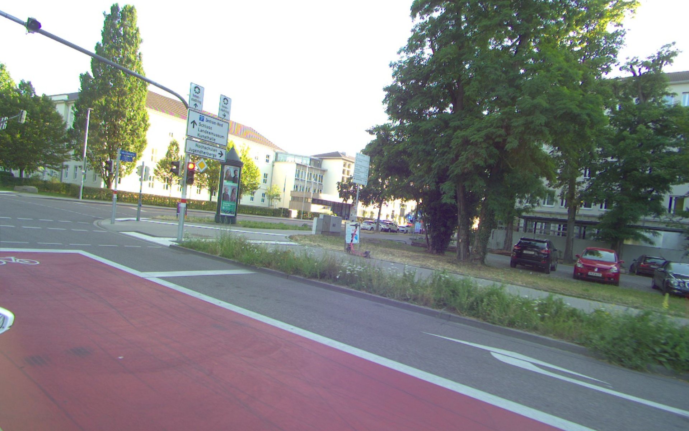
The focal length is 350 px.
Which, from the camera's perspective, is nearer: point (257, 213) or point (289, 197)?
point (257, 213)

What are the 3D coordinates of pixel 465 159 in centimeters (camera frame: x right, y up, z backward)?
(450, 236, -1330)

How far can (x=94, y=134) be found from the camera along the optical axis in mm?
37942

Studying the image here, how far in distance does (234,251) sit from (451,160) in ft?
30.1

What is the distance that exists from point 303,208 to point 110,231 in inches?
2051

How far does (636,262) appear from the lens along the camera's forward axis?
2827 centimetres

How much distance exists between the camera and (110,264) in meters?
7.80

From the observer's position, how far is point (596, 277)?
16053 mm

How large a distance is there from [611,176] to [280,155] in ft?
210

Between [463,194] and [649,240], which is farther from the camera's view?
[649,240]

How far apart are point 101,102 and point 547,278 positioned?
4308 cm

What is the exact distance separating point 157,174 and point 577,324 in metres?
50.0

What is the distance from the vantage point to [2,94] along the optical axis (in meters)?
36.4

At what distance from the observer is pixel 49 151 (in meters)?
37.3

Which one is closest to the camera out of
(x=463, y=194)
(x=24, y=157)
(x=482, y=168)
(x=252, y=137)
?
(x=482, y=168)

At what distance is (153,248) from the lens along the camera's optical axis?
11617 mm

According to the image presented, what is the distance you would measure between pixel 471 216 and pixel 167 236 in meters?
16.2

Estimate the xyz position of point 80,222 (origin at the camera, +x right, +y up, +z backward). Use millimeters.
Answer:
(-12208, 114, -16279)

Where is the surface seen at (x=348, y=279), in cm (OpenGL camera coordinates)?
(7, -129, -880)

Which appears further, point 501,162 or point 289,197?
point 289,197

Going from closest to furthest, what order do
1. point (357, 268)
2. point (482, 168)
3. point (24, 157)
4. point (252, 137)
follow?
point (357, 268)
point (482, 168)
point (24, 157)
point (252, 137)

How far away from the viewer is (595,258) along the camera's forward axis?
16.6 m

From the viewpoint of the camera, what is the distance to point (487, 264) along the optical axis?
18783mm
